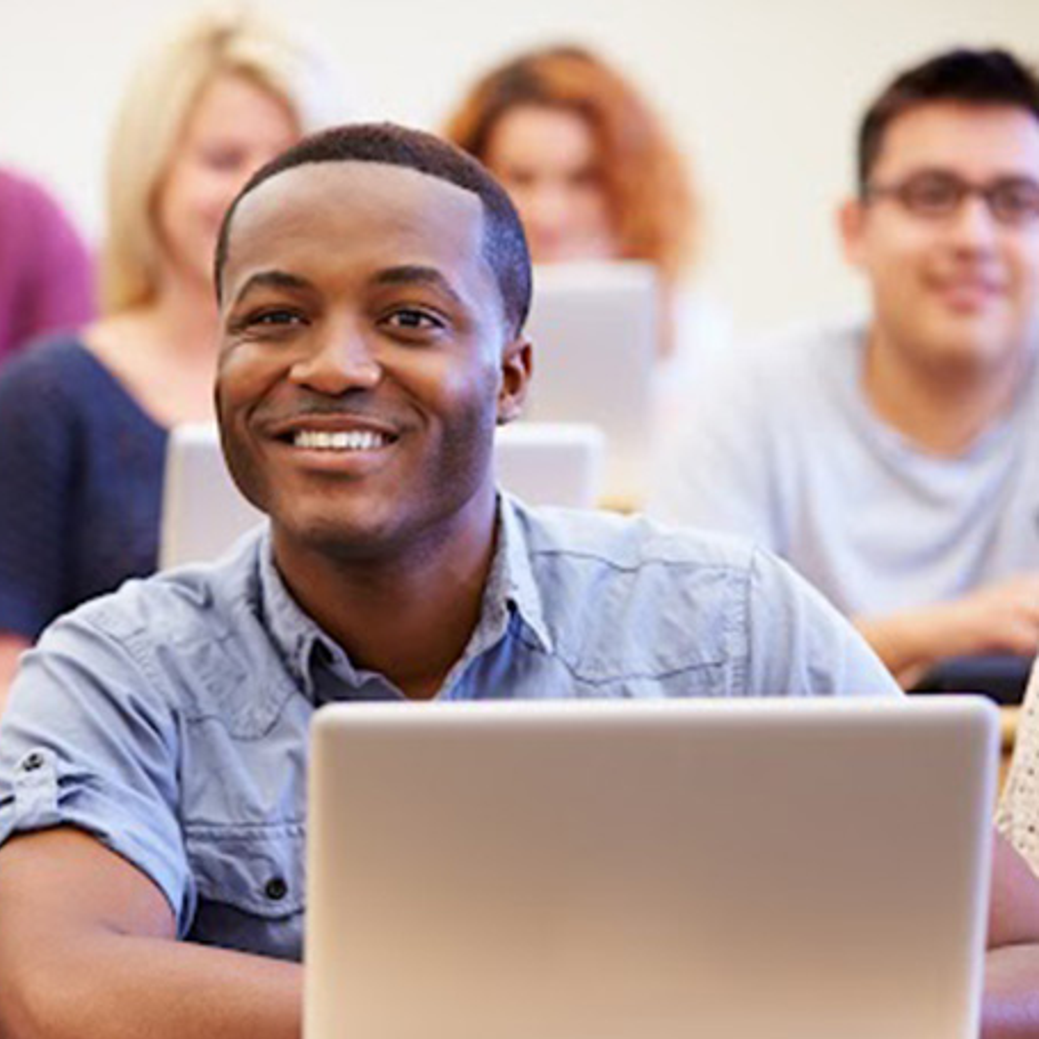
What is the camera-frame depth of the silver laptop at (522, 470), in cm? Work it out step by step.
Edge pixels: (162, 504), (604, 436)
Actual size parallel to the image plane ≈ 33.4 cm
Apparent size = √((604 − 162)² + (504 − 436)²) = 447 px
Focal length ≈ 5400 px
Distance from the camera = focal length × actual size / apparent size = 5400 × 33.4 / 447 = 403.5 cm
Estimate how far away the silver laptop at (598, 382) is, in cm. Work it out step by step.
Edge pixels: (615, 262), (605, 497)
Actual size parallel to the image plane ≈ 23.8 cm
Apparent size = √((615 − 605)² + (497 − 262)²) = 235 px
Distance from the camera = focal length × actual size / apparent size = 5400 × 23.8 / 235 = 546.9 cm
